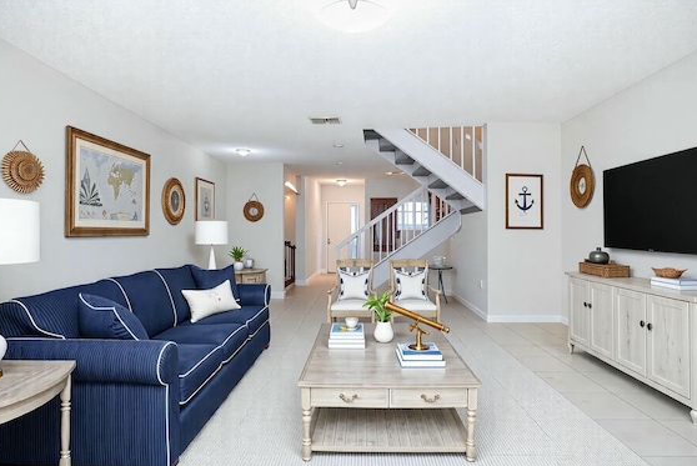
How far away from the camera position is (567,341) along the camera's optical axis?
4.37 m

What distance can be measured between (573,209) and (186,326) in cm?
441

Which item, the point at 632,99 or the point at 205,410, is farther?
the point at 632,99

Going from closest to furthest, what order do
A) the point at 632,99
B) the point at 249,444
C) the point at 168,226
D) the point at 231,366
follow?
the point at 249,444, the point at 231,366, the point at 632,99, the point at 168,226

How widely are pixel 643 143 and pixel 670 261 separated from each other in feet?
3.52

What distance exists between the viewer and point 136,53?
3.20 meters

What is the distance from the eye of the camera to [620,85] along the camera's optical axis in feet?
12.8

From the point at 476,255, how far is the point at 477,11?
13.1ft

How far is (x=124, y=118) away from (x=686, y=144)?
5.07m

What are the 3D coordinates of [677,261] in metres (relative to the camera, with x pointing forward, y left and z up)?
(3.35, -2.62, -0.23)

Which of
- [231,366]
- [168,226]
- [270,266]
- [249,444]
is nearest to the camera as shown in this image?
[249,444]

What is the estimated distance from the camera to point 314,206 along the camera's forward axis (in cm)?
1145

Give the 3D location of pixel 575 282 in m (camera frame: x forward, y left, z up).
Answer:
(4.10, -2.19, -0.48)

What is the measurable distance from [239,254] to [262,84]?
147 inches

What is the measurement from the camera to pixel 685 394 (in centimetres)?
267

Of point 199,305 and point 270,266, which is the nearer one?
point 199,305

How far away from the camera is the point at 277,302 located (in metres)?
7.49

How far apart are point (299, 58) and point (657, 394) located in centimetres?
367

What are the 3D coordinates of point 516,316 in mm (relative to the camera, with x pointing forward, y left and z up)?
(5439, -2146, -1070)

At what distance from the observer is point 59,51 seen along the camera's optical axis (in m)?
3.15

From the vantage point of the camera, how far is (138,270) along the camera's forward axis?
4750 mm

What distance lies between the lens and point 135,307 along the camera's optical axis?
339 centimetres

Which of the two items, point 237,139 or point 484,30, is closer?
point 484,30
